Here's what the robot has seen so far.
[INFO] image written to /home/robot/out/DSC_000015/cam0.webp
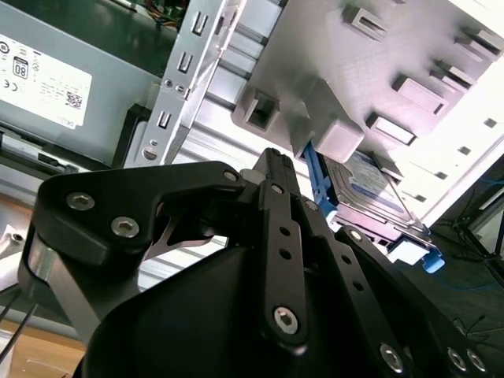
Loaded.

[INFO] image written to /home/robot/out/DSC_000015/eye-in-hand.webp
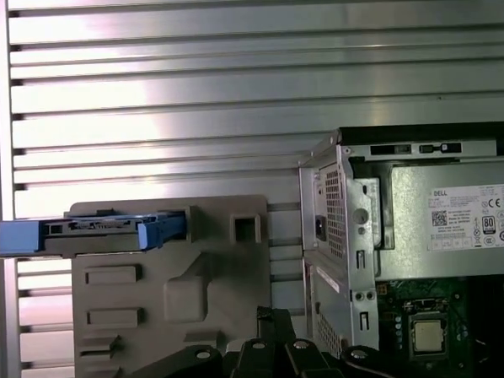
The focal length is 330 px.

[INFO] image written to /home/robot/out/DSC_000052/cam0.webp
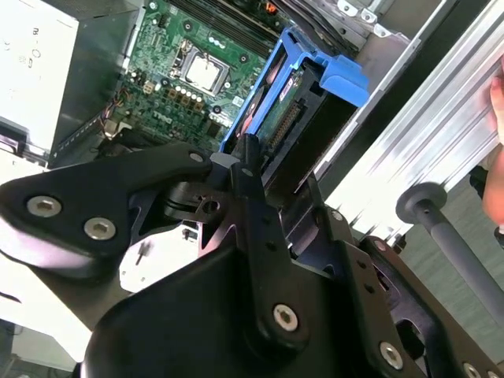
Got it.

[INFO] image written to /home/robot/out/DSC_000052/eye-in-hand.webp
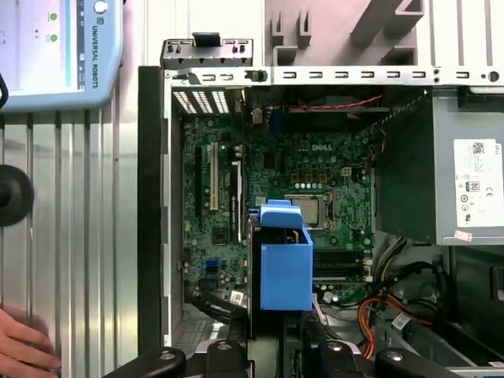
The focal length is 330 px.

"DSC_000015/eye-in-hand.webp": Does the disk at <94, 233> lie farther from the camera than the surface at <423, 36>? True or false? false
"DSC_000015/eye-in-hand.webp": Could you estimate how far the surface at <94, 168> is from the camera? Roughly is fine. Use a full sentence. The camera sees the surface at <94, 168> at a depth of 378 millimetres.
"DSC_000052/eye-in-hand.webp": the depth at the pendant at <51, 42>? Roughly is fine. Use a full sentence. The depth at the pendant at <51, 42> is 427 millimetres.
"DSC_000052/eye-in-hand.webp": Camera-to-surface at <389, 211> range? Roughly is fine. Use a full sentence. The surface at <389, 211> appears at a camera distance of 398 millimetres.
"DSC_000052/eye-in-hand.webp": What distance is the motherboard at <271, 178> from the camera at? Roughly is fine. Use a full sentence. Measured from the camera, the motherboard at <271, 178> is 432 millimetres away.
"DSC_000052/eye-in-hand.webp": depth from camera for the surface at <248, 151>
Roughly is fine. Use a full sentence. Along the camera's viewing axis, the surface at <248, 151> is 424 millimetres out.
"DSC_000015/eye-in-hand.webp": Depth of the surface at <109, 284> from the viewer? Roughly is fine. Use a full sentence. The distance between the camera and the surface at <109, 284> comes out to 364 millimetres.
